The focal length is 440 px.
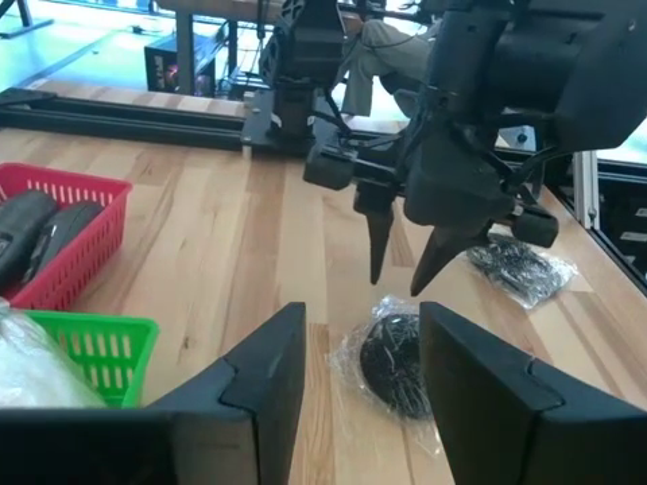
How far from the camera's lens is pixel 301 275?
0.39 metres

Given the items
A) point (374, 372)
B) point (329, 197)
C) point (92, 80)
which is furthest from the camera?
point (92, 80)

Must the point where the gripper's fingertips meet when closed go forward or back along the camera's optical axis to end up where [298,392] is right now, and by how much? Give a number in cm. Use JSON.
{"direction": "back", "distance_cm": 2.0}

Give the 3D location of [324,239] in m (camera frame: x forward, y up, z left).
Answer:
(0.434, 0.003, -0.001)

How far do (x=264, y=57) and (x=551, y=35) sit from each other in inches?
15.20

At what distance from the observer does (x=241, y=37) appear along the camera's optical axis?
2.90 meters

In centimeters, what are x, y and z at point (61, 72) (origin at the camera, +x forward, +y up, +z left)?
(305.8, 119.2, 183.3)

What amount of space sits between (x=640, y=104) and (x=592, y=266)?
10.82 inches

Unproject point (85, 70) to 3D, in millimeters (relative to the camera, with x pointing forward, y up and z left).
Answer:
(3161, 1242, 1719)

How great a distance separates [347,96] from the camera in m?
2.23

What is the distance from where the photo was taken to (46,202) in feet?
1.17

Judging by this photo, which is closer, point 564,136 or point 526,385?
point 526,385

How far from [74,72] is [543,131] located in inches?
142.47

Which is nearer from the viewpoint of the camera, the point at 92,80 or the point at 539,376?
the point at 539,376

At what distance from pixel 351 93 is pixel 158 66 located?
97.9cm

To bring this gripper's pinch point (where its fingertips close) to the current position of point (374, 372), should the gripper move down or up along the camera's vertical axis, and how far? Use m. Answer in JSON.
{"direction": "down", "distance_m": 0.069}

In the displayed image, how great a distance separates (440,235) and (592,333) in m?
0.17

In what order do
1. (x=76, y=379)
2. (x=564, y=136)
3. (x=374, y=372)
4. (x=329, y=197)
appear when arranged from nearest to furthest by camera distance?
(x=76, y=379) → (x=564, y=136) → (x=374, y=372) → (x=329, y=197)

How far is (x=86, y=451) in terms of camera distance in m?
0.04

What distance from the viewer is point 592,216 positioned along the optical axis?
1.721ft

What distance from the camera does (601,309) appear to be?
397 millimetres

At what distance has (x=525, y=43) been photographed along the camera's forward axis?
0.768ft

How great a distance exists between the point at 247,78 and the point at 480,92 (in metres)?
2.60

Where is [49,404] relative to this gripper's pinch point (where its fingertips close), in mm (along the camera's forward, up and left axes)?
(78, -50, 130)

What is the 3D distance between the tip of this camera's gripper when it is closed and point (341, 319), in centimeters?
24.2

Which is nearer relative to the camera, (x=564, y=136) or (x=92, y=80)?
(x=564, y=136)

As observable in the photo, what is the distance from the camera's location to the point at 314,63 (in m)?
0.50
